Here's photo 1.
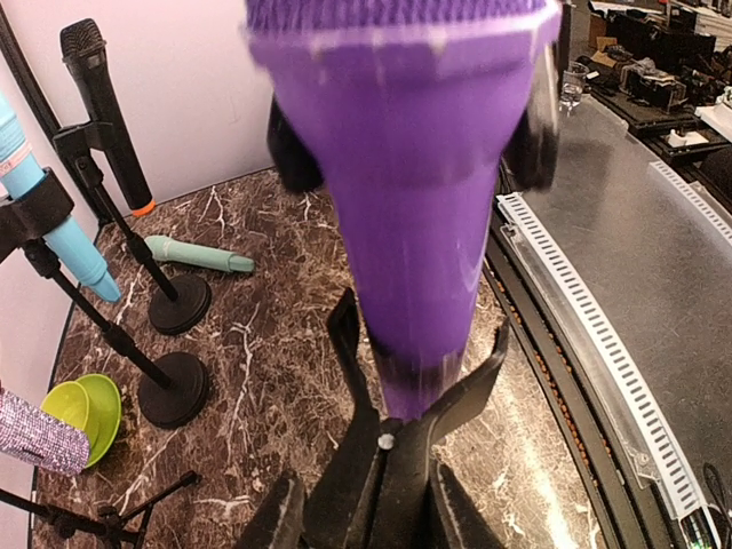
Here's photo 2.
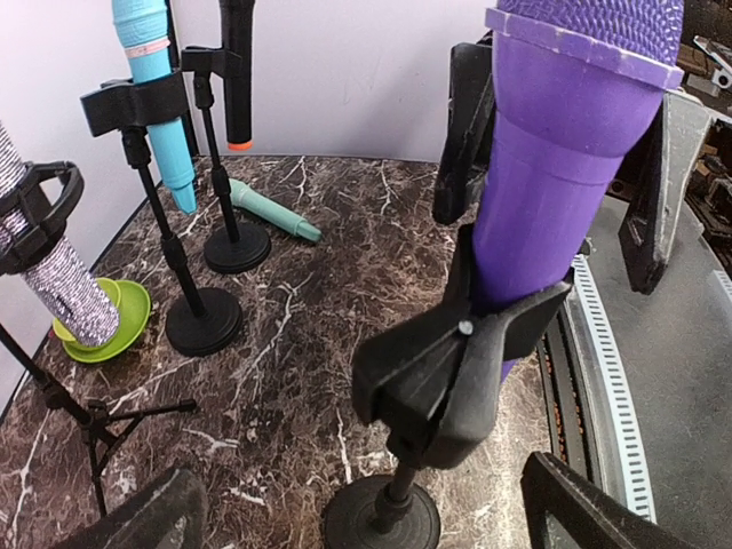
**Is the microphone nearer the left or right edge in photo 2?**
left

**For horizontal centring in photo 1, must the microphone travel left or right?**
right

